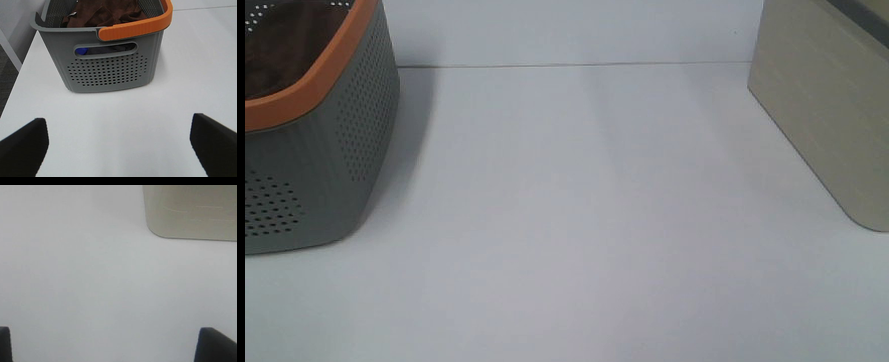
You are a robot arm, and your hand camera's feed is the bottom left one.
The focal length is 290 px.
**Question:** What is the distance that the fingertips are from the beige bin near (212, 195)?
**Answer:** 30.3 cm

